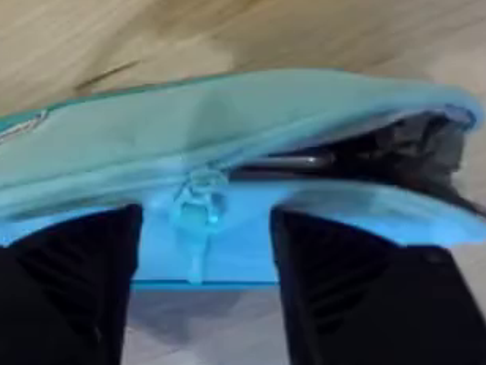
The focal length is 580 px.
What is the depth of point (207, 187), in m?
0.203
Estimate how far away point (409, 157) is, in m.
0.228
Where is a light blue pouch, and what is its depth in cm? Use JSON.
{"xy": [155, 146], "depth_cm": 20.8}
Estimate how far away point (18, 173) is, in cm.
21.3
